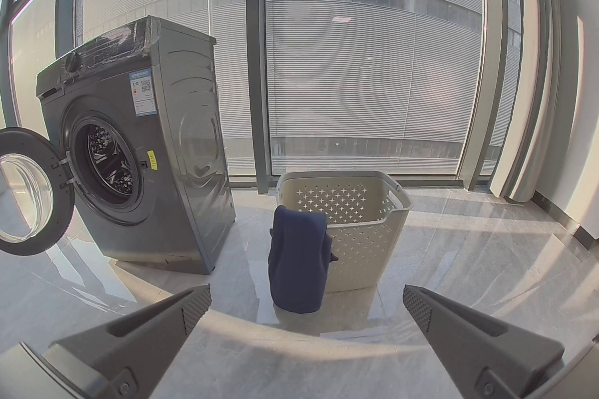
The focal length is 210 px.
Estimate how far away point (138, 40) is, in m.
0.333
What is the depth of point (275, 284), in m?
0.565
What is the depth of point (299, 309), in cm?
57.6
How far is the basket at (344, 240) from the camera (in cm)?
73.2
